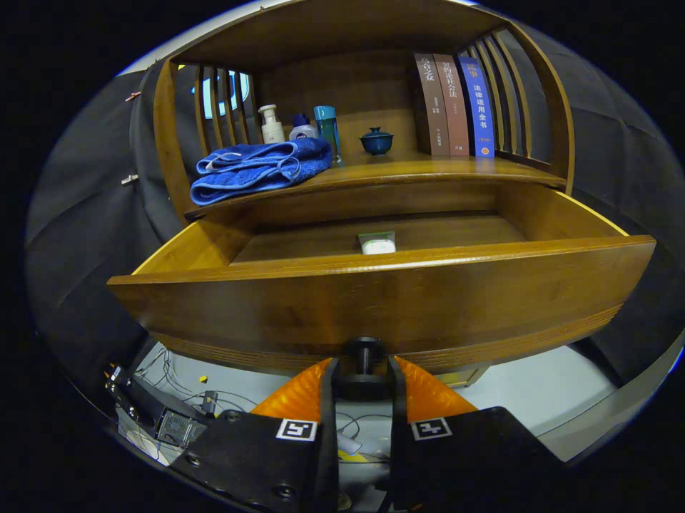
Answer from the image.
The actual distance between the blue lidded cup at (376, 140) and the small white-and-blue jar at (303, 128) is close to 15.6 cm.
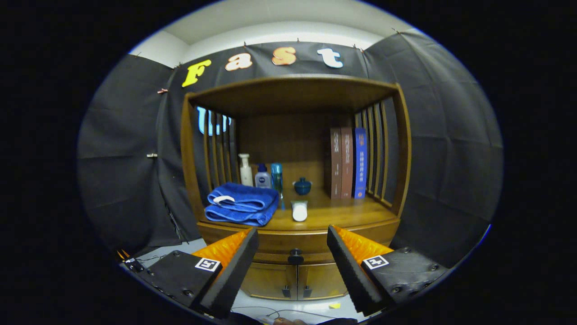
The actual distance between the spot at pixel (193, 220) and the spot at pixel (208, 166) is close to 106.5 cm.
